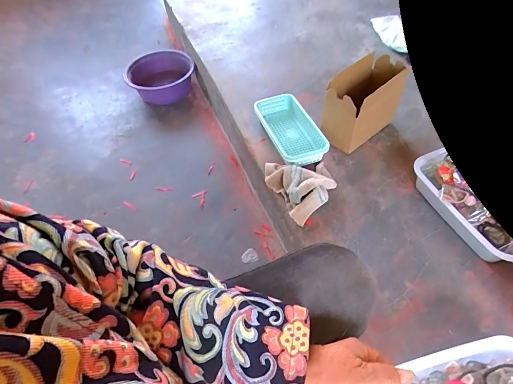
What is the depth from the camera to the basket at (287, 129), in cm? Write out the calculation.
Opposite edges: (270, 97), (314, 163)
Actual size across the view ≈ 22.5 cm
Size in the image = √((314 - 270)² + (163 - 97)²) = 79 px
Focal length ≈ 300 px
Distance from the camera = focal length × actual size / size in the image = 300 × 22.5 / 79 = 85.4 cm
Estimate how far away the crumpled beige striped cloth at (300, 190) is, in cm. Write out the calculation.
Opposite edges: (265, 183), (336, 184)
Actual size across the view ≈ 17.7 cm
Size in the image = √((336 - 265)² + (184 - 183)²) = 71 px
Distance from the camera = focal length × actual size / size in the image = 300 × 17.7 / 71 = 74.8 cm
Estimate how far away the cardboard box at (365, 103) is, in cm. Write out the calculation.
Opposite edges: (323, 133), (409, 68)
Actual size across the view ≈ 28.3 cm
Size in the image = √((409 - 323)² + (133 - 68)²) = 108 px
Distance from the camera = focal length × actual size / size in the image = 300 × 28.3 / 108 = 78.6 cm
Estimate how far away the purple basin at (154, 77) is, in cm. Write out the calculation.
Opposite edges: (122, 75), (192, 74)
Actual size across the view ≈ 28.7 cm
Size in the image = √((192 - 122)² + (75 - 74)²) = 70 px
Distance from the camera = focal length × actual size / size in the image = 300 × 28.7 / 70 = 123.0 cm
